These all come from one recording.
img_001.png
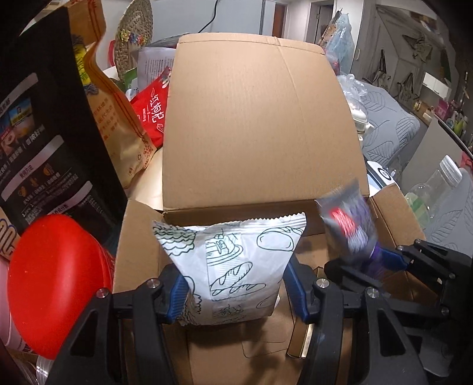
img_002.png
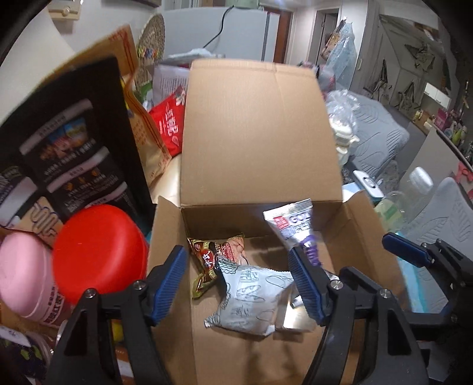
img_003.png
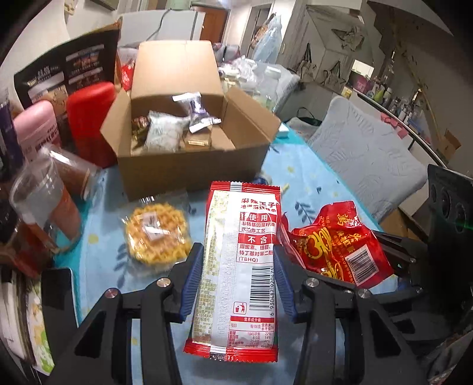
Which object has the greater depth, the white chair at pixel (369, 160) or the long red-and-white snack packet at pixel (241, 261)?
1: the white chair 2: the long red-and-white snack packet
1
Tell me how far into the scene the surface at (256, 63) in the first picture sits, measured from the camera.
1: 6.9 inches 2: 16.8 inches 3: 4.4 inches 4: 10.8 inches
1
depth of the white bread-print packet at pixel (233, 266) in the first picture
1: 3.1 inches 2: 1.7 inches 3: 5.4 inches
1
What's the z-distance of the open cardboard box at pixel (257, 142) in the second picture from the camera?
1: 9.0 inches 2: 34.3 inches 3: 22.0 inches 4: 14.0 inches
1
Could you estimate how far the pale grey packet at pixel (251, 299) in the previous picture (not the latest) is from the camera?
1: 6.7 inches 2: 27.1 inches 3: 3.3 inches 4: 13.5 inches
1
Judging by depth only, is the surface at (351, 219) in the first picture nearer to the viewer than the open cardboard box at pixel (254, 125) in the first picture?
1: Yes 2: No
1
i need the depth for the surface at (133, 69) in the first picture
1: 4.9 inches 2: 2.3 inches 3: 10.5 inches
3
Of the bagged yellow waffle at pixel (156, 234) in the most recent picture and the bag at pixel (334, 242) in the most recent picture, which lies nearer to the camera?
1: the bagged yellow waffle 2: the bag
2
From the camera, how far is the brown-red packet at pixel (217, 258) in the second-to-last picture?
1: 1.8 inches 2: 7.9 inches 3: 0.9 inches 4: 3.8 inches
2
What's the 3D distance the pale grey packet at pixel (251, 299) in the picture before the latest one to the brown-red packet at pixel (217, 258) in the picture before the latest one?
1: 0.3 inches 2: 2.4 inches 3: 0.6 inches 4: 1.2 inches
2
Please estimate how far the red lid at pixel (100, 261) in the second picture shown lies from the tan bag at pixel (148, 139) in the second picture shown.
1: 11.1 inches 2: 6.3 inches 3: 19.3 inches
2
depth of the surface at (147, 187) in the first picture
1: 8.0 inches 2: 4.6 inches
1
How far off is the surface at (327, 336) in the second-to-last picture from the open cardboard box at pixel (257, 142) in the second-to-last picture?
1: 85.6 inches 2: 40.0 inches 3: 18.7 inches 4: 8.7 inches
4
